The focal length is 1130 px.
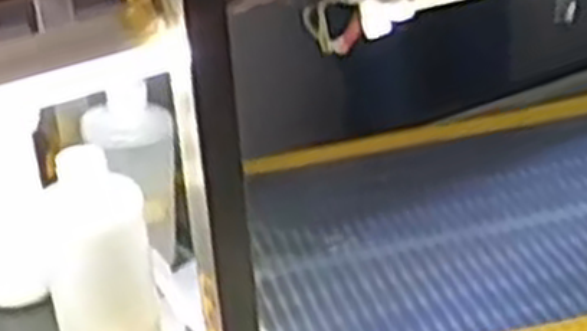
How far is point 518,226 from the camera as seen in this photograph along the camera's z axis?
1.057 meters

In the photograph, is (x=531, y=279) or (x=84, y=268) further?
(x=531, y=279)

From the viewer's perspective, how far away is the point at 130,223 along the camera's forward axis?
789 mm

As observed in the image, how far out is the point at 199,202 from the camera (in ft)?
2.374

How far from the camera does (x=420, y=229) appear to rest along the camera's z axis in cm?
105.4

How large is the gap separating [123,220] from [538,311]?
0.405 meters

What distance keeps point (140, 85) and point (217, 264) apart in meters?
0.200

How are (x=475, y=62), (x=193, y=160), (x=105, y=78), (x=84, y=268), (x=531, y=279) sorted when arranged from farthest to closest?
(x=475, y=62) > (x=531, y=279) > (x=105, y=78) > (x=84, y=268) > (x=193, y=160)

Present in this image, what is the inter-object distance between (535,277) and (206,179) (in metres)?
0.419

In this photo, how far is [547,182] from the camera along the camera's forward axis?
3.583 feet

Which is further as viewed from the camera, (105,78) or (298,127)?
(298,127)

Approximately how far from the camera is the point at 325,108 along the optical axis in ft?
8.070

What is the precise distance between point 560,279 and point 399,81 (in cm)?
138.4

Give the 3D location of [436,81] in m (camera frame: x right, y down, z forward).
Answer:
(0.297, -0.174, 2.344)

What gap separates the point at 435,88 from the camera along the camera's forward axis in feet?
7.712

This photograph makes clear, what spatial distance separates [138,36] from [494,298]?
0.478 meters

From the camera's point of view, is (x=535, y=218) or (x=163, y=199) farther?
(x=535, y=218)

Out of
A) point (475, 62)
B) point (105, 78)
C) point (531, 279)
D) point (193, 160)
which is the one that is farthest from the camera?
point (475, 62)

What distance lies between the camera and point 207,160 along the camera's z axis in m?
0.711

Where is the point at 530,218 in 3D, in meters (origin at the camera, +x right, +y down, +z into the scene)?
(0.224, 0.050, 1.063)

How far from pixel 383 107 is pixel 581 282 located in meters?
1.435

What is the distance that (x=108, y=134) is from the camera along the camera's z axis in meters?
0.908

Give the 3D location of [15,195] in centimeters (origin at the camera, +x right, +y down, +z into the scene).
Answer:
(-22.0, 2.4, 90.1)
